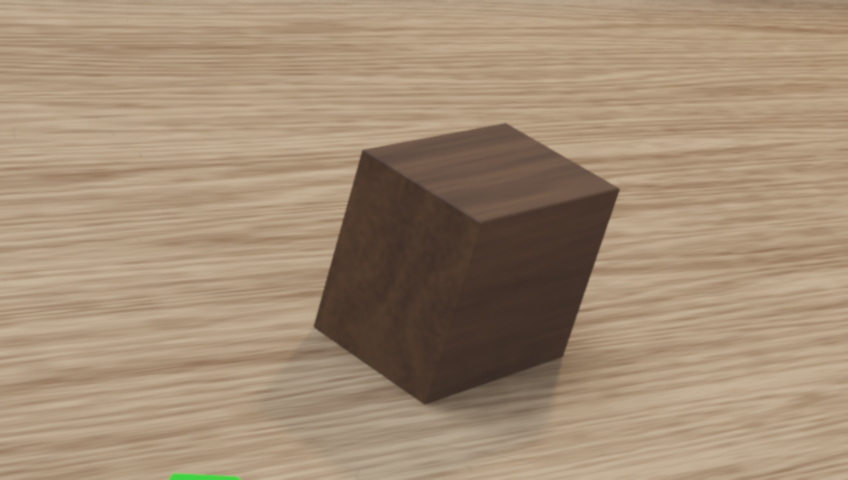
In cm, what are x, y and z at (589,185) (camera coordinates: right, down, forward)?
(5.7, -1.9, 66.7)

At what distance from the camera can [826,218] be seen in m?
0.900

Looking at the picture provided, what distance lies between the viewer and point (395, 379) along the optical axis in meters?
0.650

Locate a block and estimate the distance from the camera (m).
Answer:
(463,258), 0.622 m

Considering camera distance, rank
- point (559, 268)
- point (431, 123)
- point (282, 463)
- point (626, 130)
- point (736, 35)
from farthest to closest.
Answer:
point (736, 35)
point (626, 130)
point (431, 123)
point (559, 268)
point (282, 463)

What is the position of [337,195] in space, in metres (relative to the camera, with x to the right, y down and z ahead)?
(-0.035, -0.018, 0.776)

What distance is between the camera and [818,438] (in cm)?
69.8

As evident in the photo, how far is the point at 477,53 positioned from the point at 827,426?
1.103ft

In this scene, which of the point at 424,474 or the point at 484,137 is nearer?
the point at 424,474

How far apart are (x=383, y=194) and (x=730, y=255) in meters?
0.239

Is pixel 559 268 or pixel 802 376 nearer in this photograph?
pixel 559 268

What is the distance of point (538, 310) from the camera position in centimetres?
67.0

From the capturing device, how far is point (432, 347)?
637mm

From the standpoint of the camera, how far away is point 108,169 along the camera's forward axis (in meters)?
0.741

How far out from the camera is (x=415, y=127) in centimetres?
86.5

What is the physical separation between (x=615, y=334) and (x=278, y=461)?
7.30 inches

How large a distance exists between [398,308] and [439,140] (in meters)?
0.063

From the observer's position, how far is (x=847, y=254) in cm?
86.6
